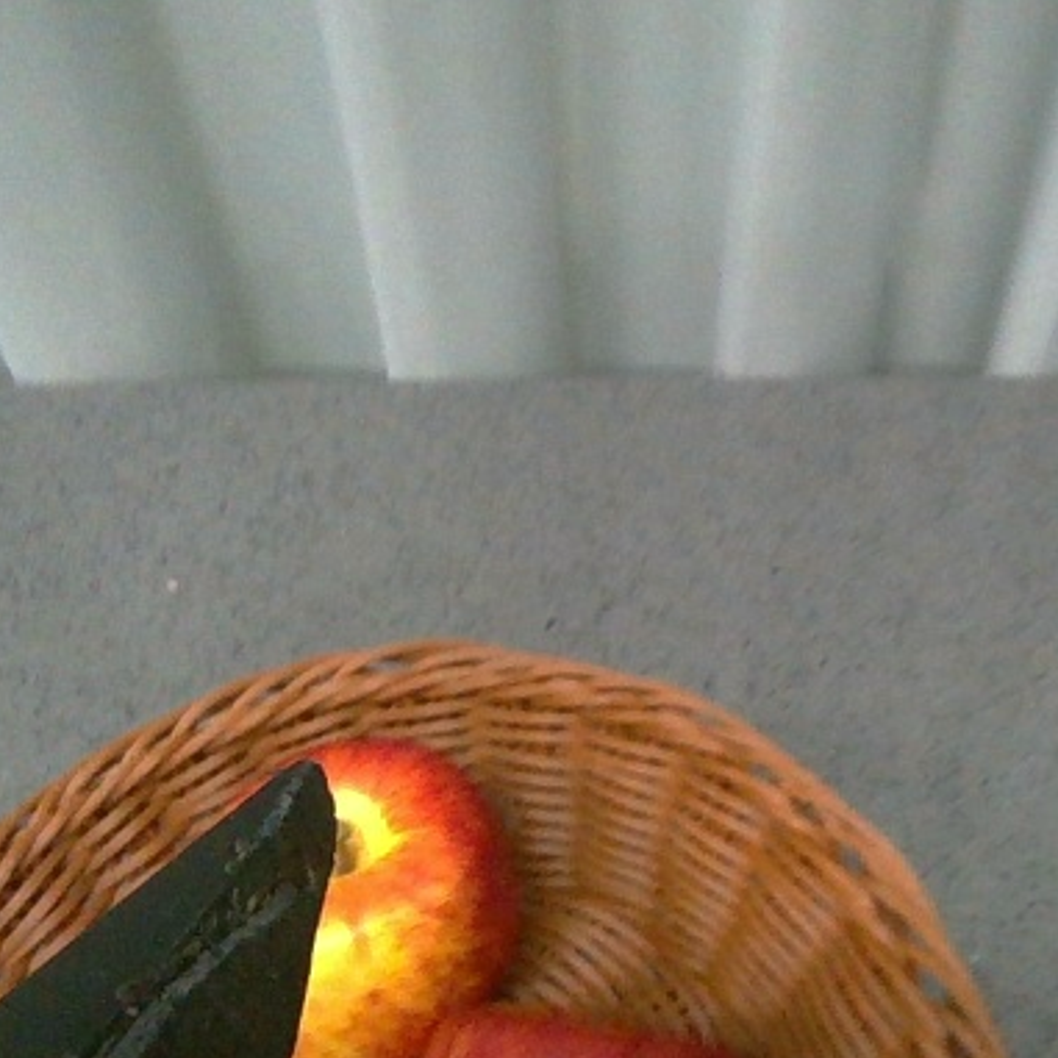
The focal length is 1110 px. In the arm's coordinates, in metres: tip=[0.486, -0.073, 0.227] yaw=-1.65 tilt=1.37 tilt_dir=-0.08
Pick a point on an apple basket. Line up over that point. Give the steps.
Apple basket: pixel (876, 978)
Going straight down, the gripper lands: below the image
Offset right in the image ≈ 0.035 m
Offset up in the image ≈ 0.049 m
Image right, in the arm's axes = (cos(yaw), sin(yaw)) = (cos(-1.65), sin(-1.65)) = (-0.079, -0.997)
Image up, in the arm's axes = (-sin(yaw), cos(yaw)) = (0.997, -0.079)
Move = offset right × image right + offset up × image up = 0.035 × (-0.079, -0.997) + 0.049 × (0.997, -0.079) = (0.046, -0.039) m
Goal = tip + move = (0.486, -0.073) + (0.046, -0.039) = (0.532, -0.112) m
Length of the move = √(0.046² + (-0.039)²) = 0.060 m
Lined up to begin with (within 0.02 m)? 0.060 ≥ 0.02, so no
